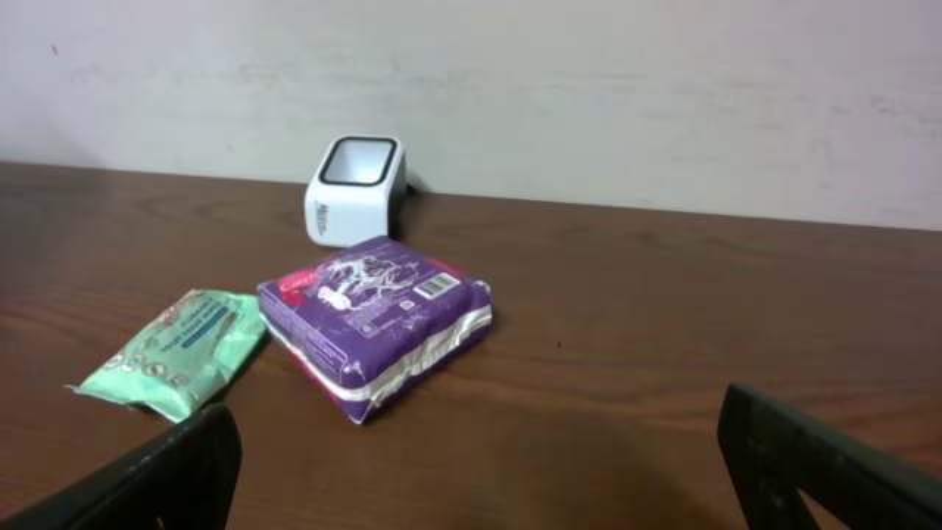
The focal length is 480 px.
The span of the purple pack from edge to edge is 4.6in.
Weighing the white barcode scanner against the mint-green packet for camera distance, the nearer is the mint-green packet.
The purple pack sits 12.2in from the camera.
